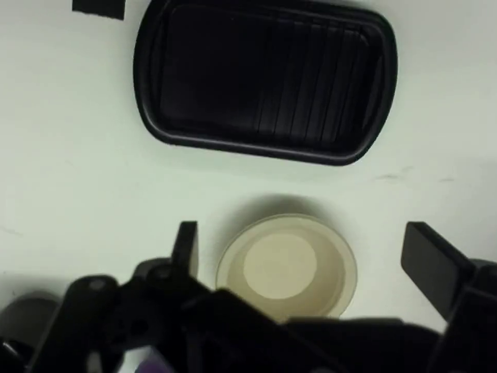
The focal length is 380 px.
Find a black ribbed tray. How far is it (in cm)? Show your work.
Position in the image: (266, 74)
Edge pixels: (134, 58), (393, 92)
Apparent span = √((393 - 134)² + (92 - 58)²) = 261 px
Real span ≈ 26.0 cm
Depth = focal length · real span / apparent span = 380 · 26.0 / 261 = 37.9 cm
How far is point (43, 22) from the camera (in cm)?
36.9
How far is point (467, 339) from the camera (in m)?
0.08
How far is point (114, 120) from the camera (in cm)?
40.0
